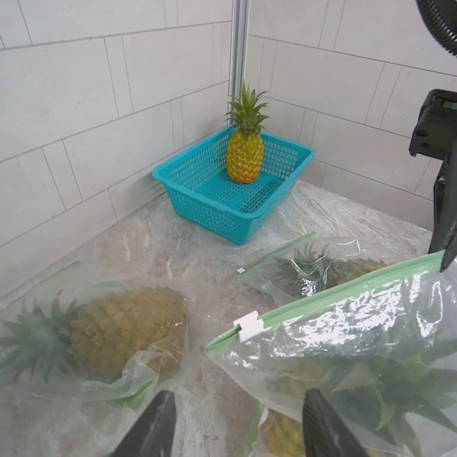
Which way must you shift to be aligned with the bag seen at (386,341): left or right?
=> It's right for the bag seen at (386,341).
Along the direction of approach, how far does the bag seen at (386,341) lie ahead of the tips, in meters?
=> Roughly 0.077 m.
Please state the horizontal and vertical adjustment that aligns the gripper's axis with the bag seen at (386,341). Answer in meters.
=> Move the gripper 0.096 m to the right and 0.057 m down.
